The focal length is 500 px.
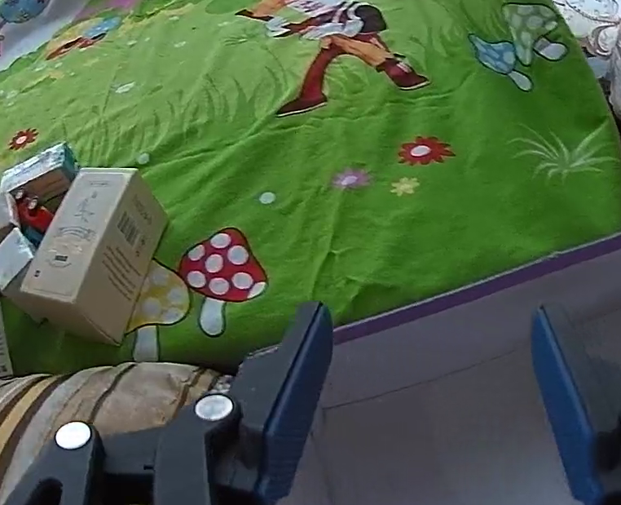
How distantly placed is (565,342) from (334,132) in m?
0.279

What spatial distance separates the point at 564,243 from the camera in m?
0.256

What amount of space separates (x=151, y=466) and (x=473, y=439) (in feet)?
0.914

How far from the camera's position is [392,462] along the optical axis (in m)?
0.311

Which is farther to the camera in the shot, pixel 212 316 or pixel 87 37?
pixel 87 37

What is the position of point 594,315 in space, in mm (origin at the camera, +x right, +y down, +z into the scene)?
(200, 51, 318)

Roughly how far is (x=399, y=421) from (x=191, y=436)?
0.272 meters

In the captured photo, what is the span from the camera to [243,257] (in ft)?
1.007

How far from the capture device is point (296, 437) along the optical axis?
0.296ft

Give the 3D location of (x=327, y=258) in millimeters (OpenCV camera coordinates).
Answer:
(10, 3, 290)

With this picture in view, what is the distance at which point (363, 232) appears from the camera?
0.294 meters

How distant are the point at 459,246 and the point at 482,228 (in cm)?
1.9

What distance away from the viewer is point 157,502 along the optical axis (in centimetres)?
6.5

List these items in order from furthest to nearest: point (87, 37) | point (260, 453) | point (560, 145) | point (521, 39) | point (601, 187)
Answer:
point (87, 37), point (521, 39), point (560, 145), point (601, 187), point (260, 453)

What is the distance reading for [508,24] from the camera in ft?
1.095

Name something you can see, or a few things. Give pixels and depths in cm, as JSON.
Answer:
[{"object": "purple-rimmed white storage box", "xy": [453, 438], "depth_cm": 31.0}]

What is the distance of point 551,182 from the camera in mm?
277

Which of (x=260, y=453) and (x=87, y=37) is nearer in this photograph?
(x=260, y=453)
